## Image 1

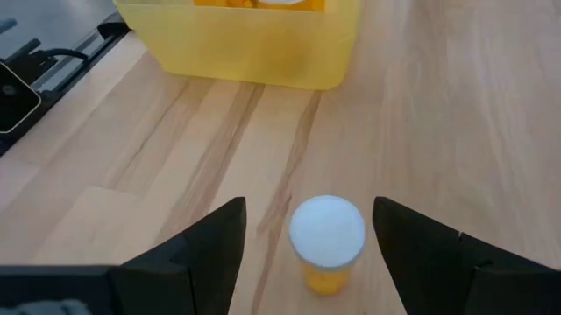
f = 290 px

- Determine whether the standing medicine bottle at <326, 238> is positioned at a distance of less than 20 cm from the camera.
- Yes.
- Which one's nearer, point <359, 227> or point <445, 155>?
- Of point <359, 227> and point <445, 155>, nearest the camera position is point <359, 227>.
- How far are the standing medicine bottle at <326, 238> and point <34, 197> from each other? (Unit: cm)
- The distance of the standing medicine bottle at <326, 238> from point <34, 197> is about 20.9 cm.
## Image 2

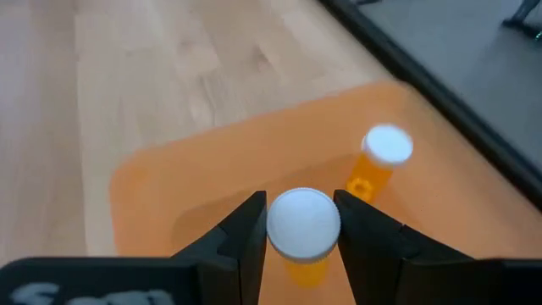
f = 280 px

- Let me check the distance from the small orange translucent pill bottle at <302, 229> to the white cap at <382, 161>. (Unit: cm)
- From the small orange translucent pill bottle at <302, 229> to the white cap at <382, 161> it is 7.8 cm.
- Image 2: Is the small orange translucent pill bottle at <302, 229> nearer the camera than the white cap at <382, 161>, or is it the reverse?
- Comparing the small orange translucent pill bottle at <302, 229> and the white cap at <382, 161>, the smaller distance from the camera belongs to the small orange translucent pill bottle.
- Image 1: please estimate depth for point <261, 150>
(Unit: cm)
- Point <261, 150> appears at a camera distance of 19.6 cm.
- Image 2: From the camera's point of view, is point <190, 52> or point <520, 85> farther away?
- When point <520, 85> and point <190, 52> are compared by camera distance, the farther is point <520, 85>.
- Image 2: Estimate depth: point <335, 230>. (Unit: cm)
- Relative to the camera, point <335, 230> sits at a depth of 9.1 cm.
